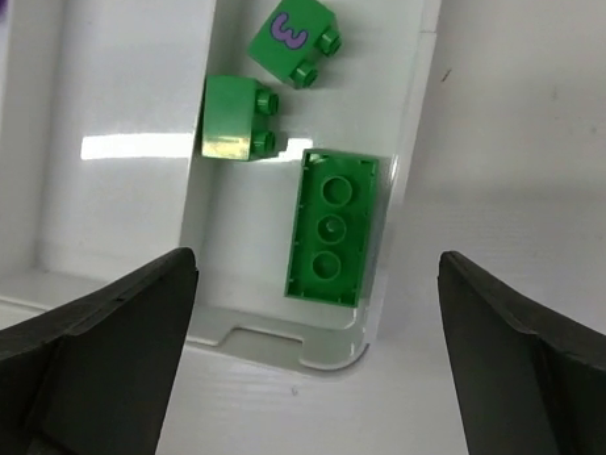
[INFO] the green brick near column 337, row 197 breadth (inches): 1.2
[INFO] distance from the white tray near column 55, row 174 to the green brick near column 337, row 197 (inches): 5.2
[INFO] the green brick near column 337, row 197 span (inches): 2.5
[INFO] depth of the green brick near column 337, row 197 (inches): 8.5
